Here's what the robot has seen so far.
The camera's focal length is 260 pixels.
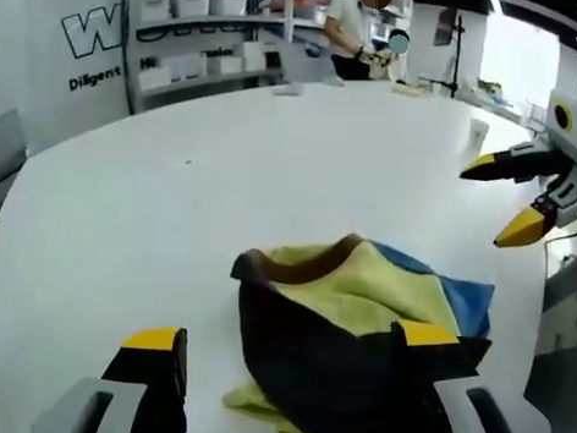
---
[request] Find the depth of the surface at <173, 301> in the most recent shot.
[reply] About 22.2 centimeters
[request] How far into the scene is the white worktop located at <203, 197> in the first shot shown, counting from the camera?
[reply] About 36.4 centimeters
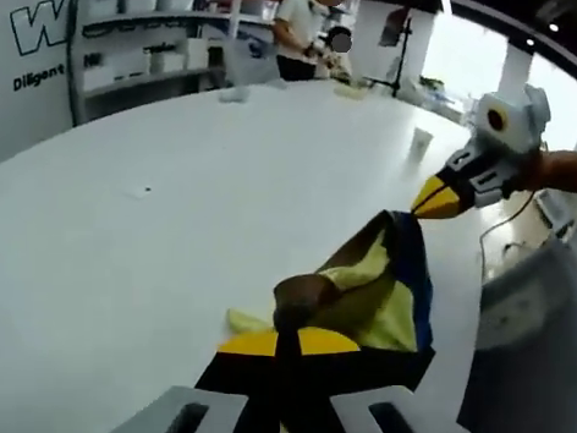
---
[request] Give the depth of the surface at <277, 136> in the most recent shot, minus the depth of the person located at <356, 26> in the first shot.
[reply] -67.1 centimeters
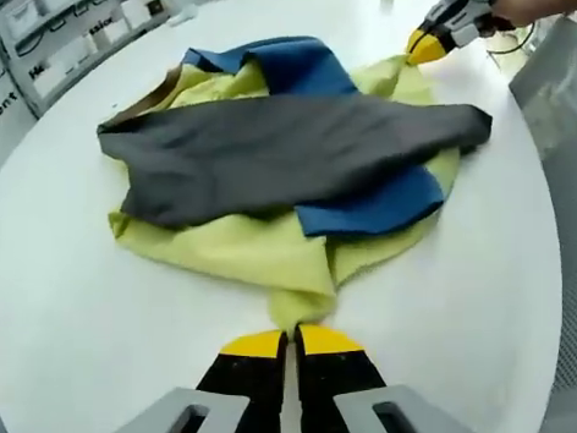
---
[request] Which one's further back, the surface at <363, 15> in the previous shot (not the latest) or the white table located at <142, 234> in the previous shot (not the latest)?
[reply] The surface at <363, 15> in the previous shot (not the latest)
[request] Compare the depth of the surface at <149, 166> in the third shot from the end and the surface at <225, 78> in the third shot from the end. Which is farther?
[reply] The surface at <225, 78> in the third shot from the end
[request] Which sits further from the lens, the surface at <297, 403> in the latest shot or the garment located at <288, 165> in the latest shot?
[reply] The garment located at <288, 165> in the latest shot
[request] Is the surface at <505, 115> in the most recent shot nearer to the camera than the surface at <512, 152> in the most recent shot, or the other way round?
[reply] The surface at <512, 152> in the most recent shot
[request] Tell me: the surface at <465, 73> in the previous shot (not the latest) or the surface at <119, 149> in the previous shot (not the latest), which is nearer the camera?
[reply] The surface at <119, 149> in the previous shot (not the latest)
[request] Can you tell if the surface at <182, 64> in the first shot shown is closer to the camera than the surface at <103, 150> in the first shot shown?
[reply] No
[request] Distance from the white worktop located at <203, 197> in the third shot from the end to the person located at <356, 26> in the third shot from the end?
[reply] About 173.2 centimeters
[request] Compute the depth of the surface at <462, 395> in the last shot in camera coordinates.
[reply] About 9.2 centimeters
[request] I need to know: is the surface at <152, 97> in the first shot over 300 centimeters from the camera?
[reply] No
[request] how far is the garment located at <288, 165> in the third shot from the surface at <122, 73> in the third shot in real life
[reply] About 59.9 centimeters
